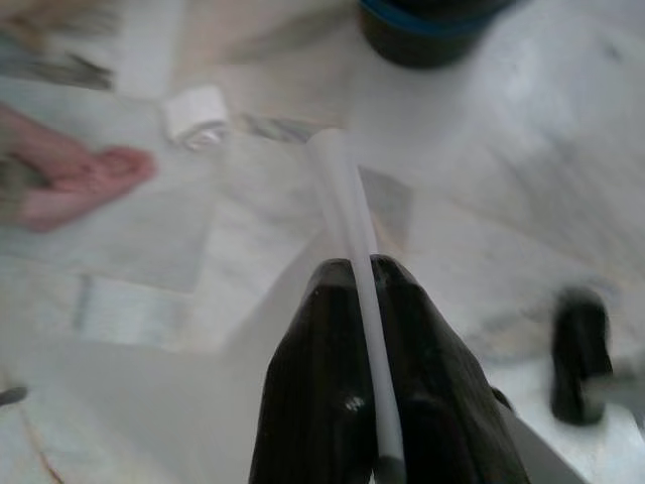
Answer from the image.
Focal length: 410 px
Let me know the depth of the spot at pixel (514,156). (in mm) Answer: 650 mm.
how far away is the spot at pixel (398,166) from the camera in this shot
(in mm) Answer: 666 mm.
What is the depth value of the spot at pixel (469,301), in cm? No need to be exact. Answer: 63 cm.
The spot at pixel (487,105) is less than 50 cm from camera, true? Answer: Nope.
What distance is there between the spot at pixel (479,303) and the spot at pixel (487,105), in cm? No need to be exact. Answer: 32 cm.
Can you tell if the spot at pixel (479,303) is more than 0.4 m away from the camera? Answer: Yep.
